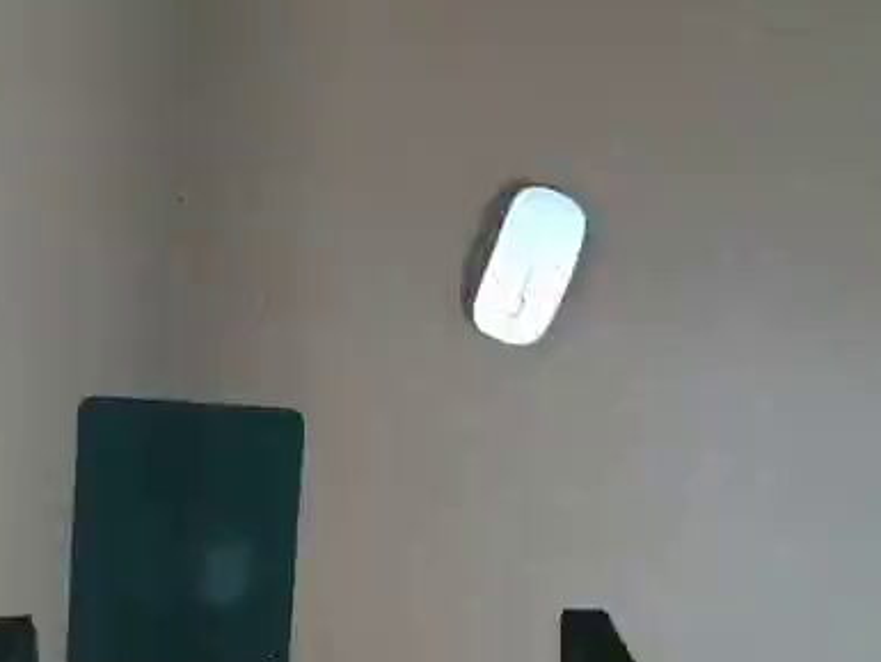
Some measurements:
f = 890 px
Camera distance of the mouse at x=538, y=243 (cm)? About 62.1 centimeters.
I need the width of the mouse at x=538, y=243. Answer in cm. About 6.3 centimeters.
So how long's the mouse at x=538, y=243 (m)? About 0.113 meters.
